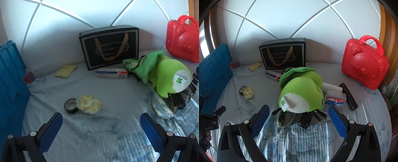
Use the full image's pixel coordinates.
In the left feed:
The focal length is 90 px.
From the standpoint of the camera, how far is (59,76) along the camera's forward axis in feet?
1.588

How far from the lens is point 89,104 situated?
29.8cm

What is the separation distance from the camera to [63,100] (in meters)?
0.354

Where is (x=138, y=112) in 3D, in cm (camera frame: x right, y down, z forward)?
(12.0, 9.6, 26.1)

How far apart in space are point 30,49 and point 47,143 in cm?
58.9

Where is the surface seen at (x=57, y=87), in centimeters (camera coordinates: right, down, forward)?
(-19.9, 3.1, 41.8)

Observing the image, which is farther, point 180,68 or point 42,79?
point 42,79

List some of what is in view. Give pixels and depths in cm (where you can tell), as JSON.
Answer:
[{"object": "cloth-covered desk", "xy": [103, 149], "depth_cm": 19.7}, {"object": "open blue plastic crate", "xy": [0, 88]}, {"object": "yellow notepad", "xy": [65, 71], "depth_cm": 50.0}, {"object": "white toothpaste carton", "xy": [112, 74], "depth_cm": 39.6}, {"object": "crumpled yellow packet", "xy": [89, 106], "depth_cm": 29.3}, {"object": "small black tape roll", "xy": [71, 107], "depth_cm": 30.0}]

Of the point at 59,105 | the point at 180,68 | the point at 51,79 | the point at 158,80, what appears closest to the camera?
the point at 180,68

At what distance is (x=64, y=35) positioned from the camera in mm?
455

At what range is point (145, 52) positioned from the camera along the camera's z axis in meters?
0.544

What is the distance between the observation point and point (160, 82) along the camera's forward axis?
0.760 feet

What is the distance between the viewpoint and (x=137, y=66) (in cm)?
31.9

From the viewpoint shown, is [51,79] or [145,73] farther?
[51,79]

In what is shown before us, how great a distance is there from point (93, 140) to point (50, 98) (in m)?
0.262

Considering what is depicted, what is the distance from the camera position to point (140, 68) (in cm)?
30.3

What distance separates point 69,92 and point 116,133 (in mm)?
246

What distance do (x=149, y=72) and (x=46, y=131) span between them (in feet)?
0.975
